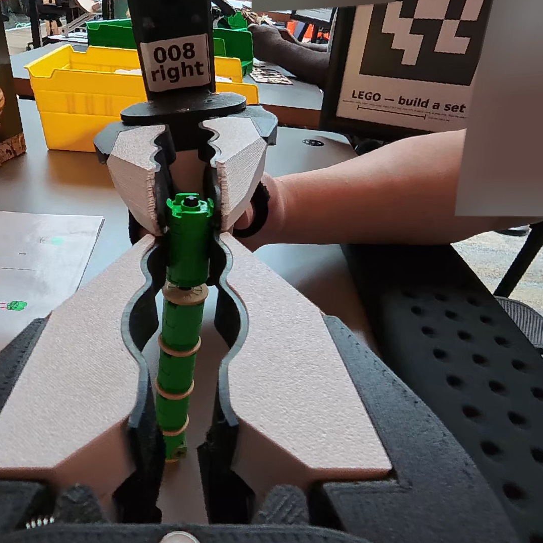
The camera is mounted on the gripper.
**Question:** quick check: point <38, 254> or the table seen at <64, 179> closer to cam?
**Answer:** point <38, 254>

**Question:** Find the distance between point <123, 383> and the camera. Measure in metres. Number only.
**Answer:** 0.074

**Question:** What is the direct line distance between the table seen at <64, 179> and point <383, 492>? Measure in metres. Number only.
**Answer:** 0.473

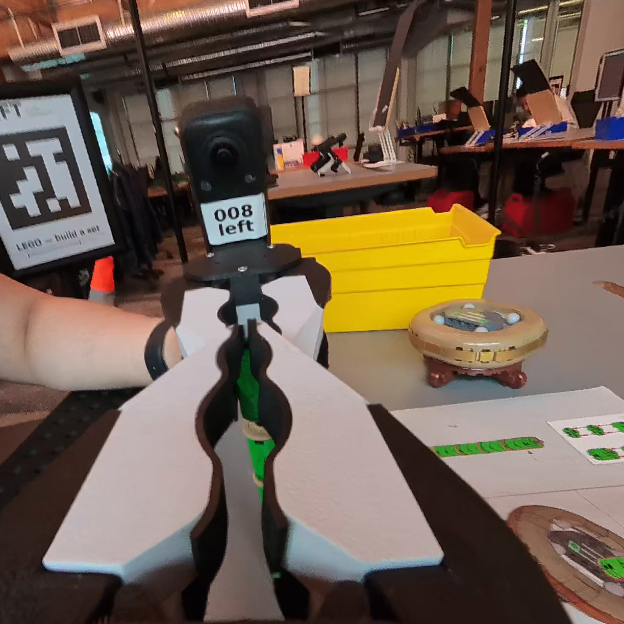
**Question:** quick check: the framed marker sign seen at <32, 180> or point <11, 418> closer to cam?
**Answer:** framed marker sign seen at <32, 180>

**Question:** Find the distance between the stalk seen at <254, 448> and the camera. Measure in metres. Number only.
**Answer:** 0.157

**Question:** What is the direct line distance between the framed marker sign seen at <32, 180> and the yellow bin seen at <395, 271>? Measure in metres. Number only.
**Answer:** 0.668

